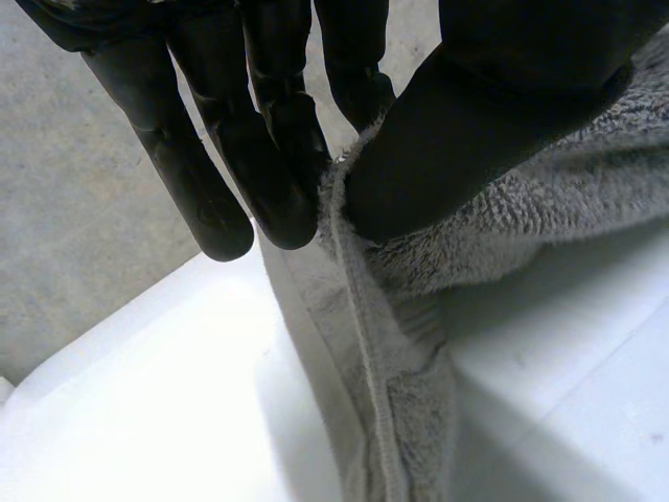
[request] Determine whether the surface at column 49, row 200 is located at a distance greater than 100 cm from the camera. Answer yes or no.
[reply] no
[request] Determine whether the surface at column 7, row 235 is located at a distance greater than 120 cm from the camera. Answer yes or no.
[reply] no
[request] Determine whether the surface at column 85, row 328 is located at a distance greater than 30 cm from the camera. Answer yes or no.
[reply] yes
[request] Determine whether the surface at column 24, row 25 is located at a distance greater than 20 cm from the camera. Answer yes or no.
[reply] yes
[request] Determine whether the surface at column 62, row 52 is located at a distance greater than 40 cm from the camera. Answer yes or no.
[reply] yes
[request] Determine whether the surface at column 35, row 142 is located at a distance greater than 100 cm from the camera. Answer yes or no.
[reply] no
